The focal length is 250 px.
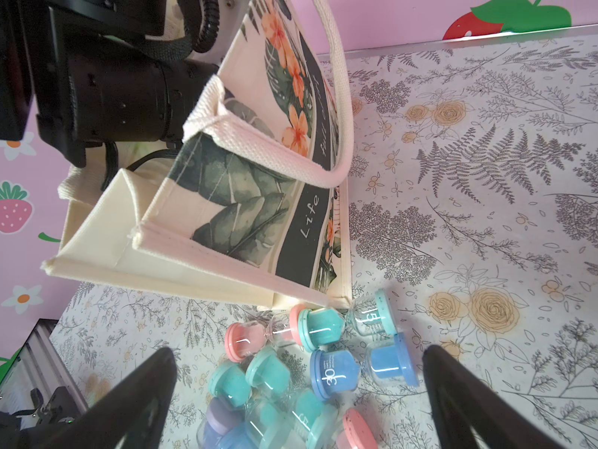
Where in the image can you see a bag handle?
[339,97]

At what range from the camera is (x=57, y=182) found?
0.559 metres

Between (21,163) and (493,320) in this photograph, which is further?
(21,163)

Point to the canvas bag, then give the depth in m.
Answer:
[253, 202], 0.173 m

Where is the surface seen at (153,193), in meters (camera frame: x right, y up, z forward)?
(-0.079, 0.016, 0.136)

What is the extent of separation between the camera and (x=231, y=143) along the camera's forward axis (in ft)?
0.419

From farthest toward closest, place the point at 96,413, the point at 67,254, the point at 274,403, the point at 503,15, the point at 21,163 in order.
1. the point at 21,163
2. the point at 503,15
3. the point at 274,403
4. the point at 67,254
5. the point at 96,413

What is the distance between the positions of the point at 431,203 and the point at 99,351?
61.1 cm

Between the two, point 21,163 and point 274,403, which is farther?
point 21,163

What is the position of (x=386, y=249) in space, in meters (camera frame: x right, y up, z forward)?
(0.108, -0.028, 0.314)

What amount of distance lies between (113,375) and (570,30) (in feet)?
2.708

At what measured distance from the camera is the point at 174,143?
0.162 meters

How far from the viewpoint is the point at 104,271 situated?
0.164 meters

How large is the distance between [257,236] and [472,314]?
22.9 centimetres

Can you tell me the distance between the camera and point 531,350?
22.8 cm

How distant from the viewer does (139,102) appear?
5.47 inches

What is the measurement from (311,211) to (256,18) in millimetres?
146

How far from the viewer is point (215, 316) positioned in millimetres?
388

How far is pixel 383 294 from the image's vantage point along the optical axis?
0.259 metres
